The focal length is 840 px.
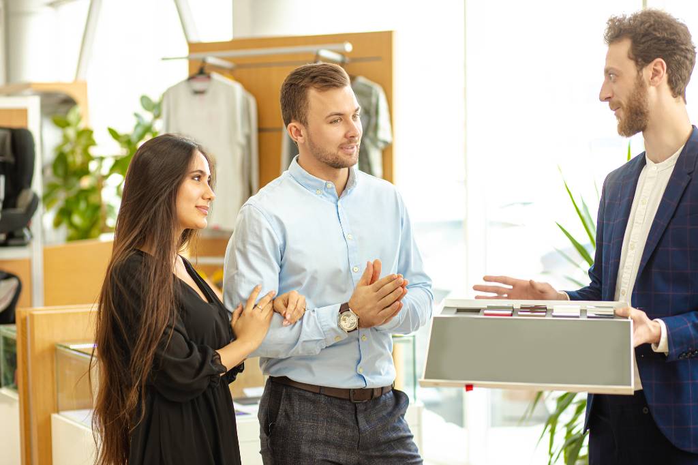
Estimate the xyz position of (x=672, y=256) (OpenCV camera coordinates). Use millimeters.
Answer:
(766, 57, 1989)

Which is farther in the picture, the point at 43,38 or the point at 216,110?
the point at 43,38

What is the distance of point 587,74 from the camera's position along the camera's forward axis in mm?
4562

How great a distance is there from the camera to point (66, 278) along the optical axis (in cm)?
544

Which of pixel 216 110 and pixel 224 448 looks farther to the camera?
pixel 216 110

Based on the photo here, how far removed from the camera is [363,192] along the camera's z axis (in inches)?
86.7

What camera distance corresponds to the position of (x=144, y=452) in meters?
1.94

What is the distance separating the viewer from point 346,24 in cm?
566

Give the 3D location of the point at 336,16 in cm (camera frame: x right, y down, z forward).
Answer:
(-9, -146, 570)

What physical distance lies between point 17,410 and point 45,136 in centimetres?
394

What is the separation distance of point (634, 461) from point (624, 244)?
0.54m

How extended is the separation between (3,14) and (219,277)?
16.3 ft

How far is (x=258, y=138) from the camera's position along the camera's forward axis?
5219 mm

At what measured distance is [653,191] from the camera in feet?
6.88

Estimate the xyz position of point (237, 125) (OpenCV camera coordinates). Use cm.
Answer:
(-66, -64, 500)

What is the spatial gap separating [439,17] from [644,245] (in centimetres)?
337

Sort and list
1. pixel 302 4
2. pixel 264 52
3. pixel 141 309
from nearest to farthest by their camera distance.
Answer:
1. pixel 141 309
2. pixel 264 52
3. pixel 302 4

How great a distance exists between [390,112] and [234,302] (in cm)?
289

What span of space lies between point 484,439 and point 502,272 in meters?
1.00

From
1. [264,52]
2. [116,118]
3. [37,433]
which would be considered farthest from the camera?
[116,118]

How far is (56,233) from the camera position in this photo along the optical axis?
25.1 feet

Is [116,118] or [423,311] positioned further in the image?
[116,118]

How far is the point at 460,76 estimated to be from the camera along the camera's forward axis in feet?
16.6
